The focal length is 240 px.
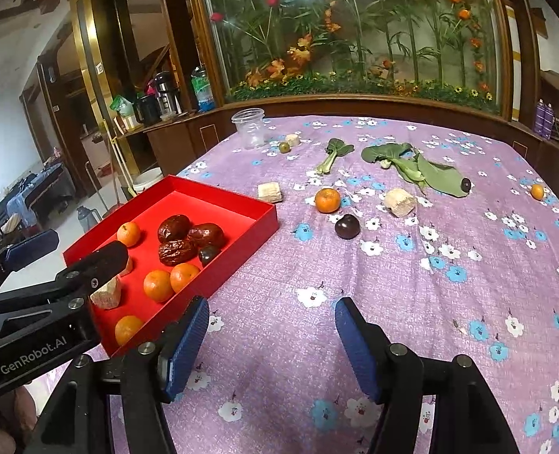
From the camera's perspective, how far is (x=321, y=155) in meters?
0.460

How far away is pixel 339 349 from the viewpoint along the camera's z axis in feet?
0.545

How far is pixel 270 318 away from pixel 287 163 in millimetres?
317

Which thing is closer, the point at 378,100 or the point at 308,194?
the point at 308,194

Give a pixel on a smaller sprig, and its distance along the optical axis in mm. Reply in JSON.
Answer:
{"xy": [332, 153], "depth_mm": 429}

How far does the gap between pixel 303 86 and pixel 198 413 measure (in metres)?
1.473

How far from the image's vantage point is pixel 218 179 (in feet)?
1.457

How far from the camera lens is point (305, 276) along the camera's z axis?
0.757ft

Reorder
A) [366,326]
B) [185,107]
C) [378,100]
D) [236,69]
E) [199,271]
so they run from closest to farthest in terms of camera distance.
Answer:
[366,326] < [199,271] < [378,100] < [236,69] < [185,107]

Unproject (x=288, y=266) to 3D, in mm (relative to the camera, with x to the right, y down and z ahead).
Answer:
(9, 41, 244)

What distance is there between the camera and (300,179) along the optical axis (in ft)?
1.271

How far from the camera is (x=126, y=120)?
1539 mm

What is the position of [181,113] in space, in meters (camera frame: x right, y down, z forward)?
(-0.684, -0.814, 1.484)

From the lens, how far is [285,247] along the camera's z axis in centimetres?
26.7

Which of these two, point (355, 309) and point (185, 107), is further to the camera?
point (185, 107)

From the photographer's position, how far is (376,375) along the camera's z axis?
63mm

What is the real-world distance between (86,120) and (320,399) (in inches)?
210.42

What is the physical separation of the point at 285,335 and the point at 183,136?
1565 millimetres
